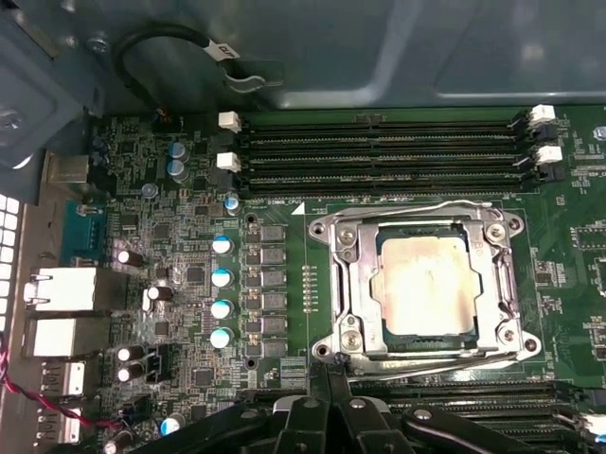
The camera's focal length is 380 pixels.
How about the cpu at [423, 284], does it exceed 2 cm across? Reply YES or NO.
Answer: YES
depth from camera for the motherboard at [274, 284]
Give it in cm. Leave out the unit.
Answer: 16.8
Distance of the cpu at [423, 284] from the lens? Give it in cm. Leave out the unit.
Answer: 16.6
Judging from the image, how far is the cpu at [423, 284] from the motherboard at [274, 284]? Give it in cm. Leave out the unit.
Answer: 6.6
